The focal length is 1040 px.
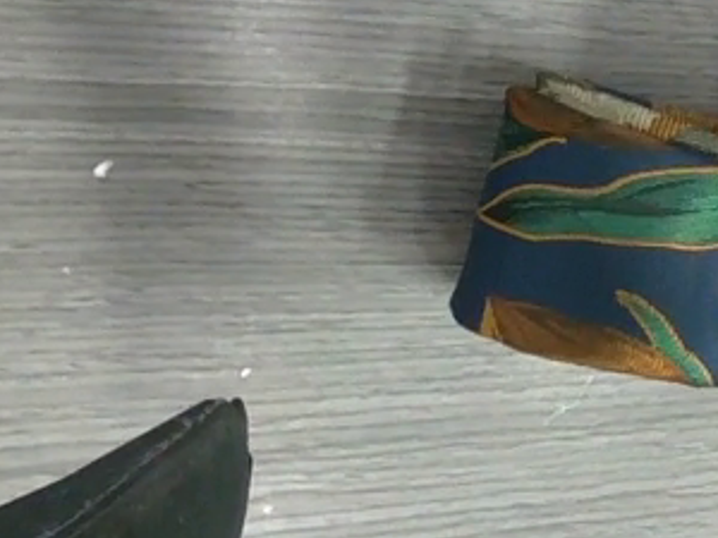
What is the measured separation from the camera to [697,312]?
0.535 feet

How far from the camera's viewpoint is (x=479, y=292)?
177 mm

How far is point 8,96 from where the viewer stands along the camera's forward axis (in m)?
0.176

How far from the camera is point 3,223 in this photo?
0.597 feet

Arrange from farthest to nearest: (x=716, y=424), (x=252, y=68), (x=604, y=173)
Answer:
(x=716, y=424) → (x=252, y=68) → (x=604, y=173)

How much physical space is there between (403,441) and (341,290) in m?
0.036

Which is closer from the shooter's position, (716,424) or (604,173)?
(604,173)

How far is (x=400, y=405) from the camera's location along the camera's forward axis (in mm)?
210

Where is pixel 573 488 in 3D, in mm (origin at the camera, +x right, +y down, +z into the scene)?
(48, 50, 227)

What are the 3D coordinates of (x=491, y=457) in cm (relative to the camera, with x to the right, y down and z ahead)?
(2.9, 4.1, 22.0)

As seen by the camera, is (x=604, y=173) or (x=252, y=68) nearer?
(x=604, y=173)

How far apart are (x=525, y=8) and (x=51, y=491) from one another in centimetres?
12.2

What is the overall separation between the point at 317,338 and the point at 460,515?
54mm

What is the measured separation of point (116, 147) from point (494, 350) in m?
0.082

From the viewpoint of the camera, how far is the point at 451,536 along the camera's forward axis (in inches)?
8.80

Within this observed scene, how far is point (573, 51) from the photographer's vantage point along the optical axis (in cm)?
19.4

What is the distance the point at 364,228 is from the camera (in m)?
0.196

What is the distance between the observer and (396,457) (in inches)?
8.43

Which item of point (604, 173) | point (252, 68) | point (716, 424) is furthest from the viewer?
point (716, 424)

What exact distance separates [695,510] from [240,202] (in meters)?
0.132

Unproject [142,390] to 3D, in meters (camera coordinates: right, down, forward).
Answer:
(-0.038, 0.022, 0.196)
